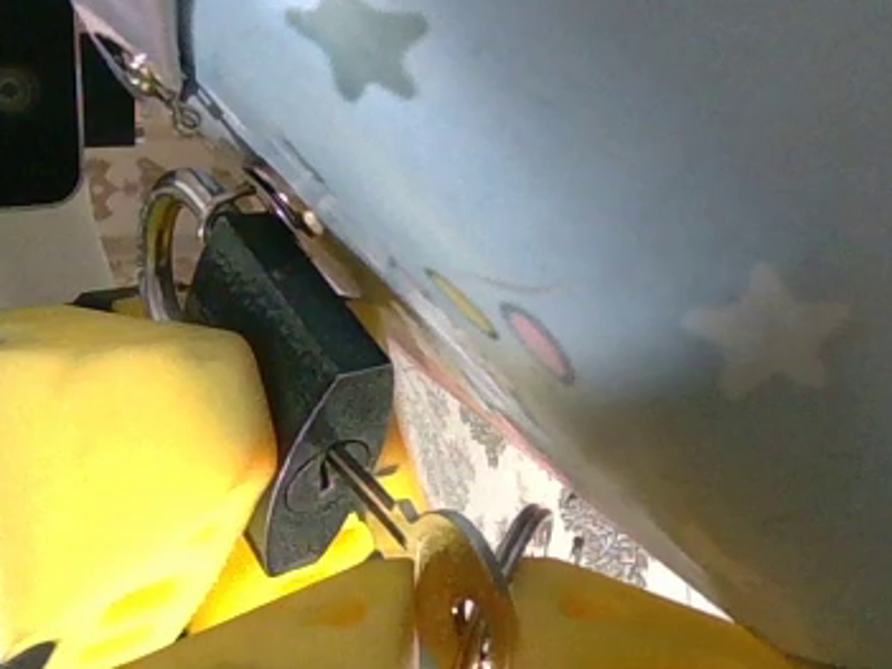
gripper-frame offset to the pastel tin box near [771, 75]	Right 1.3 centimetres / up 5.9 centimetres / back 2.6 centimetres
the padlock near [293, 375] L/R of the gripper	Left
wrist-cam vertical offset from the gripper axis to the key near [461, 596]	Up 0.8 centimetres
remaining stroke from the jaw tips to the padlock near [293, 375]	1.8 centimetres
